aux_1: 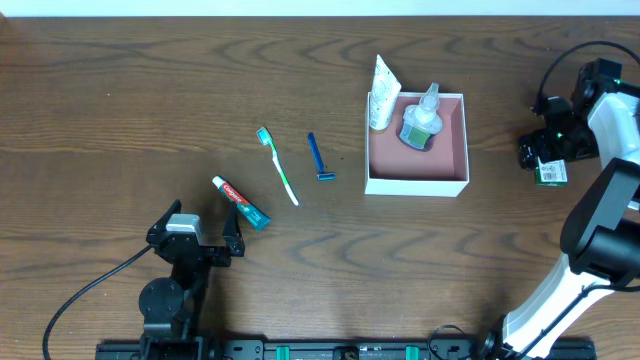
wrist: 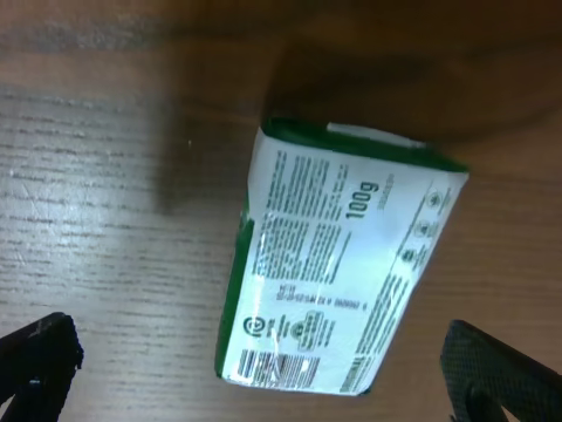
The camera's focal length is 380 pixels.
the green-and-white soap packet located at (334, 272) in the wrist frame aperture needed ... 2.1 inches
